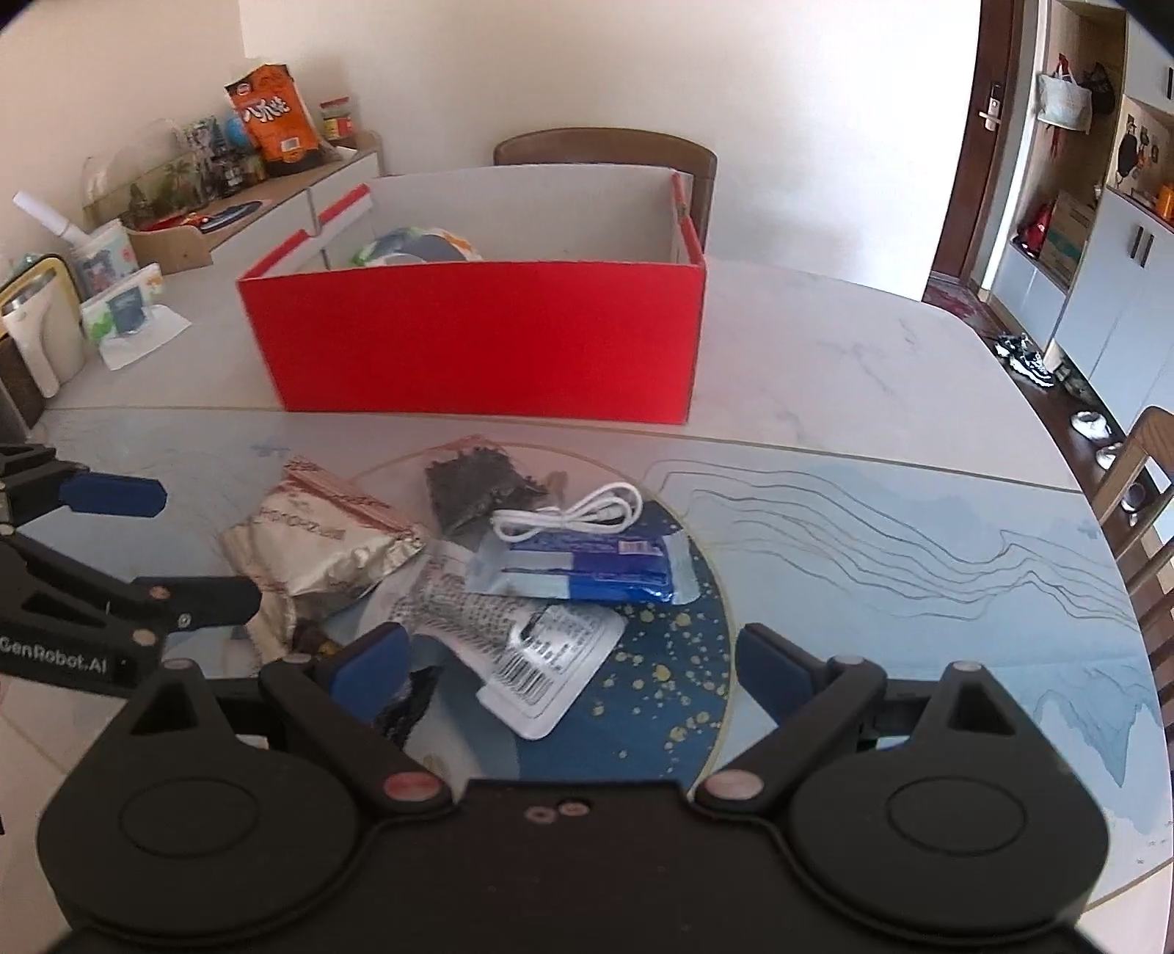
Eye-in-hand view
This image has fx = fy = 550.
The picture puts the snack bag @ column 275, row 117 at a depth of 76.0 cm.
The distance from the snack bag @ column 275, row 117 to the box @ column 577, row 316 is 101.4 cm.
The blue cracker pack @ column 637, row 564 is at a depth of 23.7 cm.
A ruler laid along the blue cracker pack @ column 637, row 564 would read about 10.5 cm.
